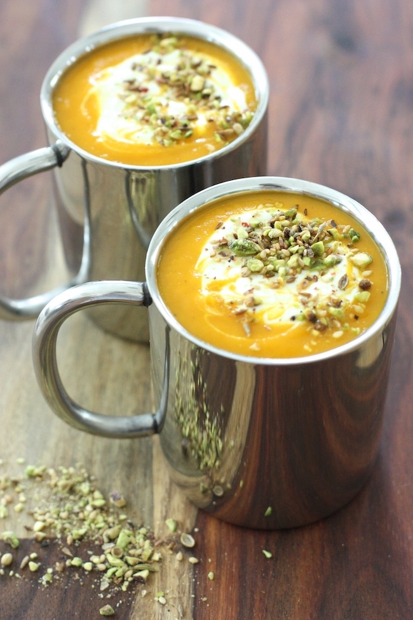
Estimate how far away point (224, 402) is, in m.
0.498
